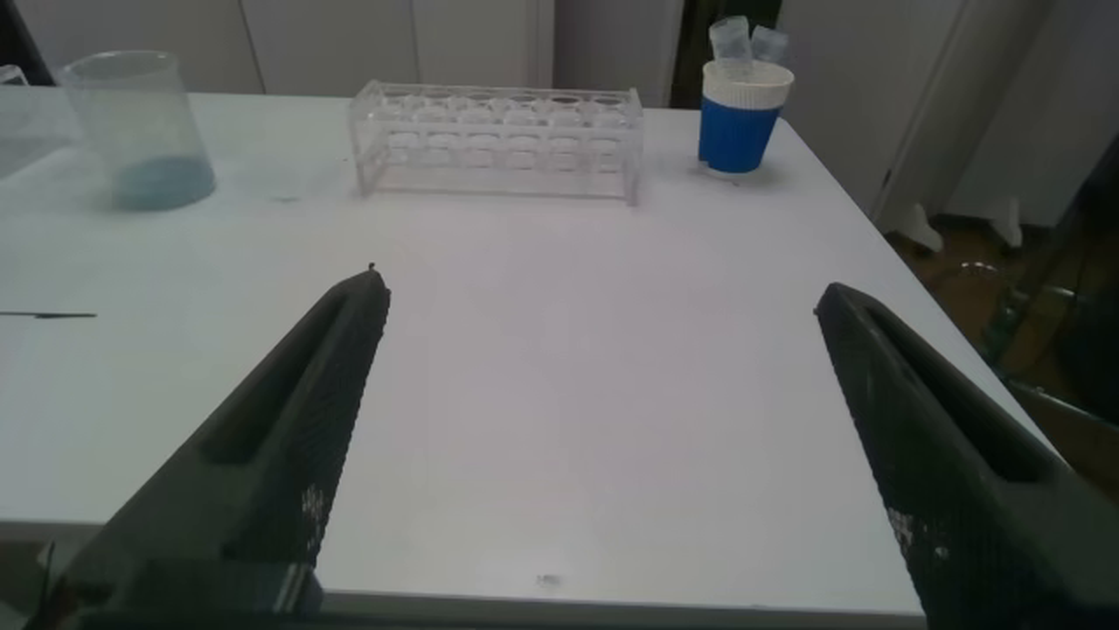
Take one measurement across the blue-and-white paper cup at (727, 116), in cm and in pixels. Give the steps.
True span ≈ 6.3 cm
Edges: (701, 115), (774, 119)
Apparent span = √((774 - 701)² + (119 - 115)²) = 73 px
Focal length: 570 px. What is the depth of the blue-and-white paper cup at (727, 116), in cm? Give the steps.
Distance from the camera = focal length · true span / apparent span = 570 · 6.3 / 73 = 49.2 cm
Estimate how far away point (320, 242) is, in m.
0.43
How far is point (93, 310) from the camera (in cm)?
35.8
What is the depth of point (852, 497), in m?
0.27
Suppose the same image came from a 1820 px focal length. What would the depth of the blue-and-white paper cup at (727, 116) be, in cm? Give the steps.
Distance from the camera = focal length · true span / apparent span = 1820 · 6.3 / 73 = 157.1 cm
